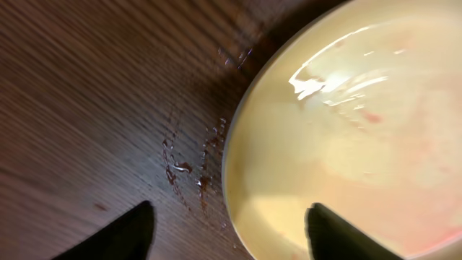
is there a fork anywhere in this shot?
No, there's no fork in view.

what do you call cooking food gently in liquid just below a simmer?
Poaching

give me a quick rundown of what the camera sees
A pale, glossy dish with a rounded edge fills the right side, resting on a dark brown surface. A few wet-looking drips or smears sit just left of it. Two blurry dark gripper tips poke in from the bottom.

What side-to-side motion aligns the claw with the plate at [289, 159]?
Right by 0.034 m.

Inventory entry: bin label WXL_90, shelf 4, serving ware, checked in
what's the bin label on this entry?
The bin label is WXL_90.

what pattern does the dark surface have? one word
Streaked

